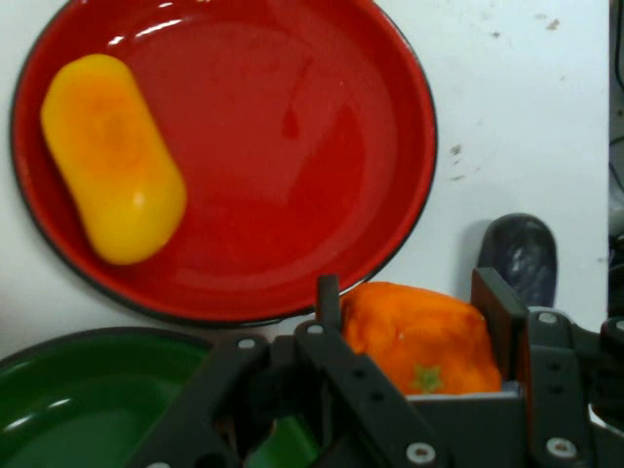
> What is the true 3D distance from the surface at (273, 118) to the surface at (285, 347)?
24.2 cm
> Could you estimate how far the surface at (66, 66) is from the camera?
32.5 cm
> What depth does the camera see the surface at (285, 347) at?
14.8 cm
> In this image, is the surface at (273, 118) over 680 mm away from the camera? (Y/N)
N
